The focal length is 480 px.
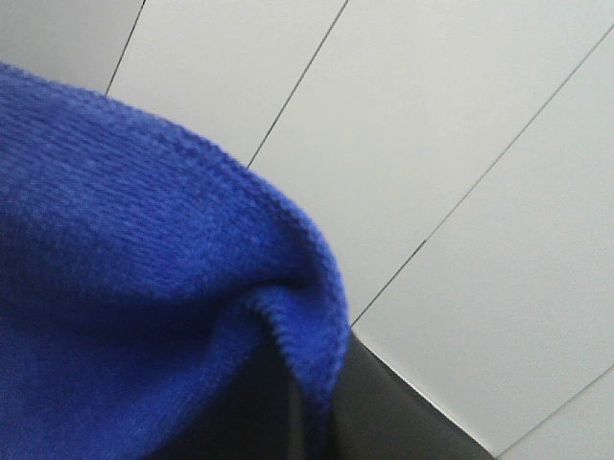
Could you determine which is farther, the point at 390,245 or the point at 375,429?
the point at 390,245

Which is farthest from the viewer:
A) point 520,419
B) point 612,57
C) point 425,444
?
point 520,419

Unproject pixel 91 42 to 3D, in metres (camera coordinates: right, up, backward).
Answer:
(-0.332, 0.264, -0.749)

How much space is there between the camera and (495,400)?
77.3 cm

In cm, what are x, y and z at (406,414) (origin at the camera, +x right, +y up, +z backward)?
(1.5, -3.0, -7.1)

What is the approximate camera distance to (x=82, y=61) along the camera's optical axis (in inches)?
30.12

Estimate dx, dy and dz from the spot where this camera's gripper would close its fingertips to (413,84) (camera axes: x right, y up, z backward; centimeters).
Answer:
(14.3, 20.3, -52.3)

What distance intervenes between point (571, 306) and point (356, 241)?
12.41 inches

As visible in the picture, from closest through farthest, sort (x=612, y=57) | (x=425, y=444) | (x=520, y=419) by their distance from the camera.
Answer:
(x=425, y=444) → (x=612, y=57) → (x=520, y=419)

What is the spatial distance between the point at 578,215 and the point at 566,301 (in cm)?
12.9

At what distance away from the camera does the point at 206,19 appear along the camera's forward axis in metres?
0.686

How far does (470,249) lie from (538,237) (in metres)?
0.090

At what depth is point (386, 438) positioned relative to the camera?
0.064m

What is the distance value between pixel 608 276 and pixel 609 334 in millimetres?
92

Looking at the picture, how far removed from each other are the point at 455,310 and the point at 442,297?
0.027m

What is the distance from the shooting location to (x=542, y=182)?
2.110 feet

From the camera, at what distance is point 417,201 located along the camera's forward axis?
696mm

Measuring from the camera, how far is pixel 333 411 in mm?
72

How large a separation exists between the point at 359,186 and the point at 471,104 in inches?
7.42

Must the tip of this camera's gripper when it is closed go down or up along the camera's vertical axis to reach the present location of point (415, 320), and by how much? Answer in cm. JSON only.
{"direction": "down", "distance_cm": 13.9}

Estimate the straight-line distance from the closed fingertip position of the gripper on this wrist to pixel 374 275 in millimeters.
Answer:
651

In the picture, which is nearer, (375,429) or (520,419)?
(375,429)

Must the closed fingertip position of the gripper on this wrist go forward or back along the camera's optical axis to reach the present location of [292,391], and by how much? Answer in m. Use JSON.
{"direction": "back", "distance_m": 0.042}

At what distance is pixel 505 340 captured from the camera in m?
0.732

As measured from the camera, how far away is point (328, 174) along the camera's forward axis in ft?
2.353

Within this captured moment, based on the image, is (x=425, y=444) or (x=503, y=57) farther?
(x=503, y=57)

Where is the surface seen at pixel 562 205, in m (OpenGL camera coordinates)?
(0.341, 0.010, -0.646)
